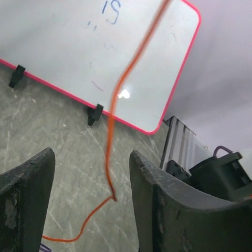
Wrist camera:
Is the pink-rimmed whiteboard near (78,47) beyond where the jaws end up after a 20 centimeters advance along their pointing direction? yes
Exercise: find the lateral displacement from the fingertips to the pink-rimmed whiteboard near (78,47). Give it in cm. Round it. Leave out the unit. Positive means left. 4
